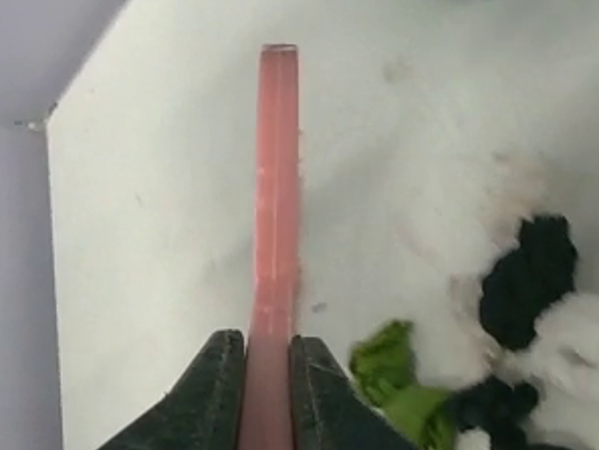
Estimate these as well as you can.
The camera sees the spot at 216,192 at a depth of 0.534 m.
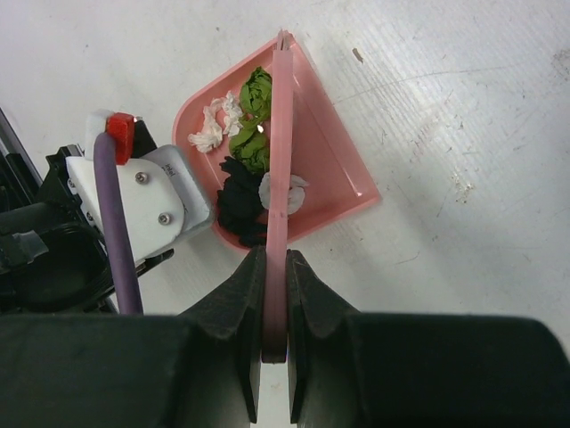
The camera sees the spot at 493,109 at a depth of 0.232 m.
